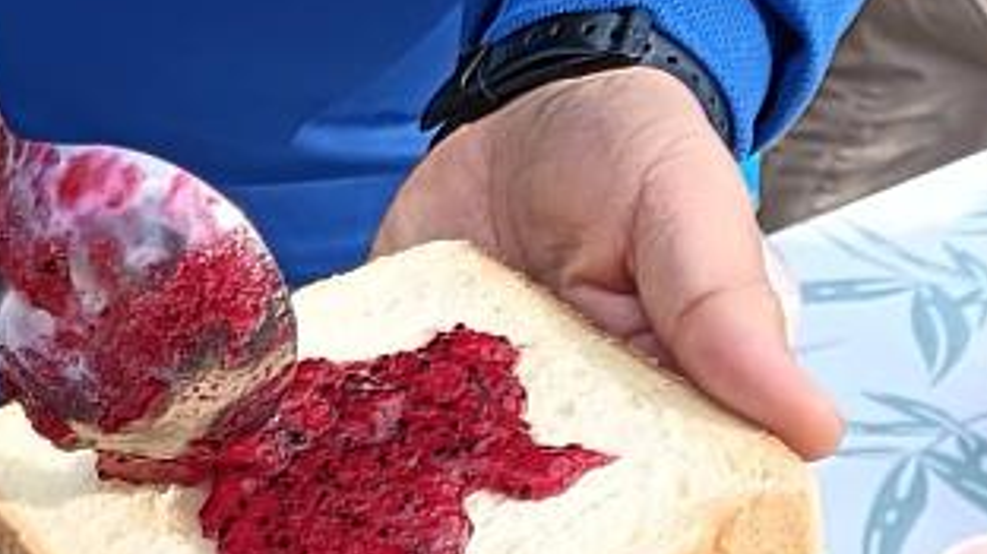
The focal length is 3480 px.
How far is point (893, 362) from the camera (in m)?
0.842
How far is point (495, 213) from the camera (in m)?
0.677
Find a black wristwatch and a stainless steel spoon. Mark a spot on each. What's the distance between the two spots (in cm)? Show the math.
Black wristwatch: at (571, 58), depth ≈ 63.1 cm
Stainless steel spoon: at (58, 220), depth ≈ 60.7 cm
Difference in the image plane ≈ 9.6 cm
Depth difference = 63.1 - 60.7 = 2.4 cm
Straight-line distance = sqrt(difference in the image plane^2 + depth difference^2) = sqrt(9.6^2 + 2.4^2) = 9.9 cm
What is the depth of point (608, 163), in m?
0.625
